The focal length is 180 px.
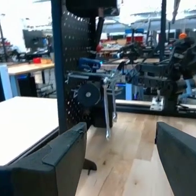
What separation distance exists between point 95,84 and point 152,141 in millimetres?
325

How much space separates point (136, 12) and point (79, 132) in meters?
5.122

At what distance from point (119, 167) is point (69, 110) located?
18.6 cm

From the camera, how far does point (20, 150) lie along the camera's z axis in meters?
0.537

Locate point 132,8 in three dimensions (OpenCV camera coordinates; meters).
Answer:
(0.897, -2.336, 4.586)

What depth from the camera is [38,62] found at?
3730 mm

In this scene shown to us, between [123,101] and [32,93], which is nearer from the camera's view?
[123,101]

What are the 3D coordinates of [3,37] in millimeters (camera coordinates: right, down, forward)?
(-2135, -1375, 4095)

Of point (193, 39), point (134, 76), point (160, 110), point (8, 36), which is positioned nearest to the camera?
point (193, 39)

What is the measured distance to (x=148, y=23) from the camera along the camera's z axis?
4.500 metres

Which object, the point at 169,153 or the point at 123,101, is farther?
the point at 123,101

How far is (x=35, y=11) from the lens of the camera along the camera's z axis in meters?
4.603

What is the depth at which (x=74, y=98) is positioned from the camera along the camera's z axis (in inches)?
17.11

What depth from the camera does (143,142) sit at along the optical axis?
0.539 m

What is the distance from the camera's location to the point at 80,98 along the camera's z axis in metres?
0.307

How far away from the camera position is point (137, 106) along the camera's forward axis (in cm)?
80.6

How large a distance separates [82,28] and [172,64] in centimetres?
37.6
